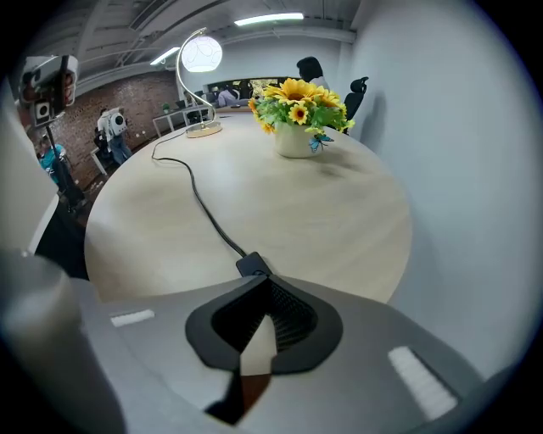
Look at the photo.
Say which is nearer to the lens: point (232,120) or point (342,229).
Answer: Point (342,229)
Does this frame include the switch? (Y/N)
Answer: Y
